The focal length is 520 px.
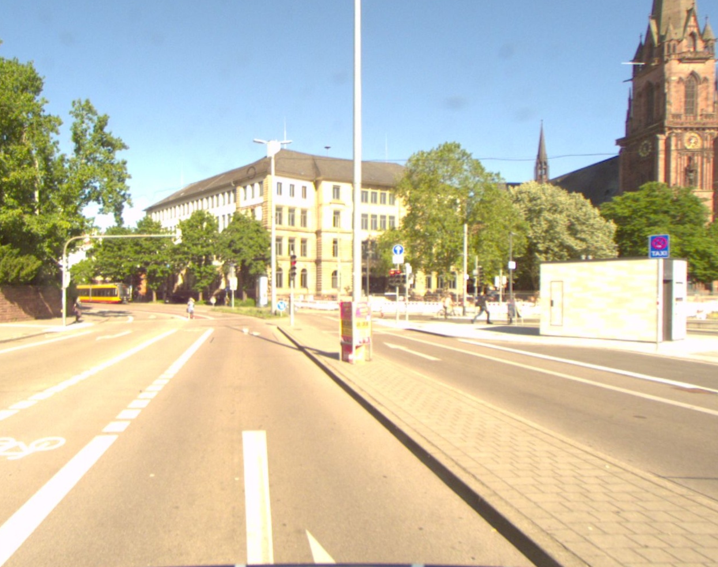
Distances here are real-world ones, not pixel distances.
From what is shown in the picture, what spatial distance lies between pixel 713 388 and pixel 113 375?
11748mm

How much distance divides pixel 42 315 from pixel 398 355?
28460 millimetres

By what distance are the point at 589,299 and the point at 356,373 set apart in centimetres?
1333

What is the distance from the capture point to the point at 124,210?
112ft

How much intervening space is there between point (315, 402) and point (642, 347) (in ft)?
46.8

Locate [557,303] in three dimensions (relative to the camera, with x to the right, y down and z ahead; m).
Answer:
(6.97, 0.78, 21.75)

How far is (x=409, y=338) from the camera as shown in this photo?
21.5 m

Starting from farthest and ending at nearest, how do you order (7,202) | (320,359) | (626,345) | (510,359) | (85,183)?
(85,183) > (7,202) > (626,345) > (510,359) > (320,359)

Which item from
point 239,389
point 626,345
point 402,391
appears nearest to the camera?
point 402,391

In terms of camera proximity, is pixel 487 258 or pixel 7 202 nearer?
pixel 7 202

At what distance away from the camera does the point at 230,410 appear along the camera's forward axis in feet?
24.2

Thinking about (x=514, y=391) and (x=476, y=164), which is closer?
(x=514, y=391)

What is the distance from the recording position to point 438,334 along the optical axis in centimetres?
2284

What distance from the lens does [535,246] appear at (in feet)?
261

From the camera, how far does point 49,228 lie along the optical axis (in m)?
28.7

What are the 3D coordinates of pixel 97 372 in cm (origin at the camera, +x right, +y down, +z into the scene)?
(-606, 204, 1105)

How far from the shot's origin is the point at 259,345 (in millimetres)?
17360

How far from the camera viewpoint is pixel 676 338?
20849mm

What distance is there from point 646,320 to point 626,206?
78.7 meters

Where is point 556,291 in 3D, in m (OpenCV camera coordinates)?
(6.95, 0.35, 21.81)

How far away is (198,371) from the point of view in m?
11.3

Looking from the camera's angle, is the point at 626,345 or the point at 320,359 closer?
the point at 320,359

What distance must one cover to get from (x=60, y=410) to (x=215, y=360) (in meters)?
6.19
